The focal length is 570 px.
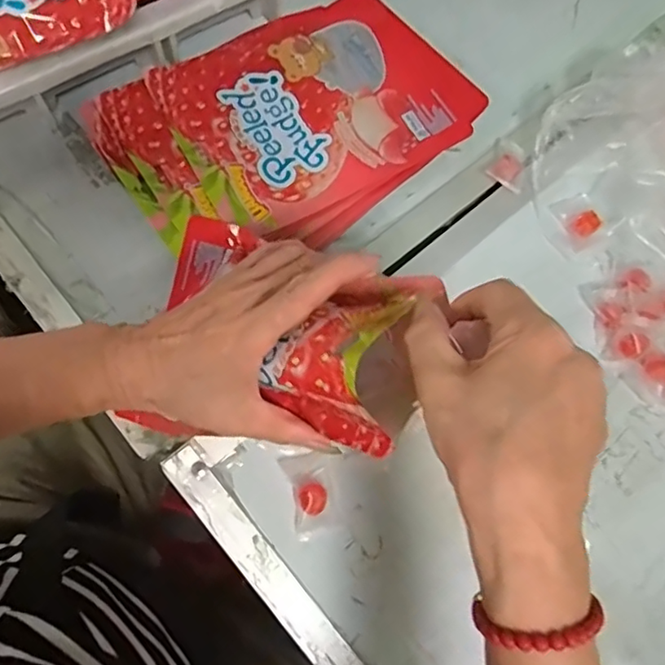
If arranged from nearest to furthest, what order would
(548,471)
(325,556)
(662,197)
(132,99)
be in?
(548,471), (325,556), (132,99), (662,197)

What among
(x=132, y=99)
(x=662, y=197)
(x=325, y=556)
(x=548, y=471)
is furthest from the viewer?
(x=662, y=197)

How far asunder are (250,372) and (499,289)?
12.6 centimetres

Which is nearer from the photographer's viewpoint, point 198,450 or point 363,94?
point 198,450

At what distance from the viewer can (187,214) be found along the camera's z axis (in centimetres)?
41.8

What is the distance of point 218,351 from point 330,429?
7.1cm

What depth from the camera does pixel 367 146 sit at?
1.472 feet

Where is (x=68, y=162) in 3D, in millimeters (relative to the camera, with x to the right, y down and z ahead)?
(-206, -133, 449)

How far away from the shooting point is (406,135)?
1.517ft

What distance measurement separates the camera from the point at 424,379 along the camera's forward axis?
0.773 feet

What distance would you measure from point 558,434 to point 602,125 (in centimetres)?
39.1

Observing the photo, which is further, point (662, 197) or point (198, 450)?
point (662, 197)

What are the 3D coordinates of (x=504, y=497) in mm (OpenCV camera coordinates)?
(61, 58, 203)

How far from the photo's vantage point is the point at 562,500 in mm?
204

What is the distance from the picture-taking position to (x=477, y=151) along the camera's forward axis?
48.8 centimetres

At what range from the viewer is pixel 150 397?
0.967 feet

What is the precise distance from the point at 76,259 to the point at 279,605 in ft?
0.92

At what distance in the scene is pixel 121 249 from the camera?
16.72 inches

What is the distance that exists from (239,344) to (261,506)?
159 millimetres

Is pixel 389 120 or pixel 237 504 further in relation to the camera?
pixel 389 120

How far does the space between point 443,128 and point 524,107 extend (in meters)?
0.10

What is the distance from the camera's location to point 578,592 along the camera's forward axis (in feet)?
0.66

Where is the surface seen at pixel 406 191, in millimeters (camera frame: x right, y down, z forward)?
(61, -116, 472)
